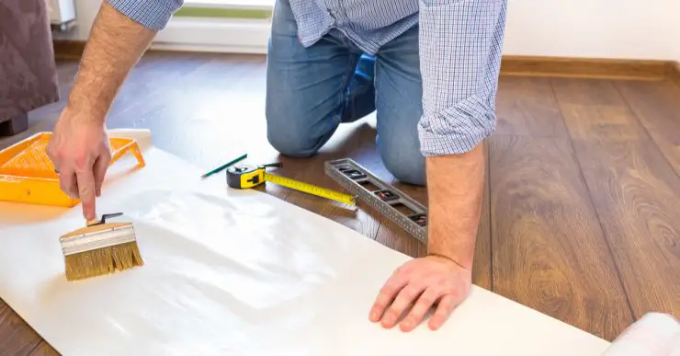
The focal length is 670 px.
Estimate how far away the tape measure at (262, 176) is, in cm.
143.8
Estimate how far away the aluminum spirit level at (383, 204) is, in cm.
143.2
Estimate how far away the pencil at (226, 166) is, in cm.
151.8
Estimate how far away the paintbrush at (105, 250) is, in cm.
104.8
